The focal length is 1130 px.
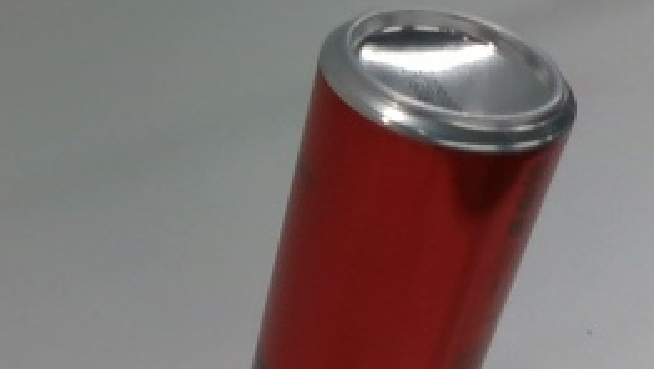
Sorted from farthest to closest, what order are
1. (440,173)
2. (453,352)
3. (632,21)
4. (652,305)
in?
(632,21), (652,305), (453,352), (440,173)

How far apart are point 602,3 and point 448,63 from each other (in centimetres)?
38.8

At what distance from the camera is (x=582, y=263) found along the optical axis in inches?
16.46

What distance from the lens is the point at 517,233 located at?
0.236 meters

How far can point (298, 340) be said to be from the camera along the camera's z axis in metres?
0.254

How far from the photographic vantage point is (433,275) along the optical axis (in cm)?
23.3

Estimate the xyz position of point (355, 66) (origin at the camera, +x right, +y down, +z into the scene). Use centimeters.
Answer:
(0.6, -2.4, 22.8)

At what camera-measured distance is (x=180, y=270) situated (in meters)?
0.374

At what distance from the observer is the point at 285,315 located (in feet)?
0.841

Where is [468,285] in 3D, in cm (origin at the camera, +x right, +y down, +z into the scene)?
(2.9, 2.1, 23.7)

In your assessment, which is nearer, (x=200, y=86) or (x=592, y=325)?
(x=592, y=325)

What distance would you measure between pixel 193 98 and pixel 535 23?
0.646 ft

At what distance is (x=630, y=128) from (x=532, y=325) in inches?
5.91

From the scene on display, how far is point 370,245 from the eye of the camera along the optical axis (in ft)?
0.760

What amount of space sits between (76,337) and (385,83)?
0.161m

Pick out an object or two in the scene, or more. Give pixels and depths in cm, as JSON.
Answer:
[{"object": "red can", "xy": [408, 292], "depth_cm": 23.5}]

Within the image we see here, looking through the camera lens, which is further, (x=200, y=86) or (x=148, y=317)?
(x=200, y=86)

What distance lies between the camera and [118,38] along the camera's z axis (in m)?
0.479
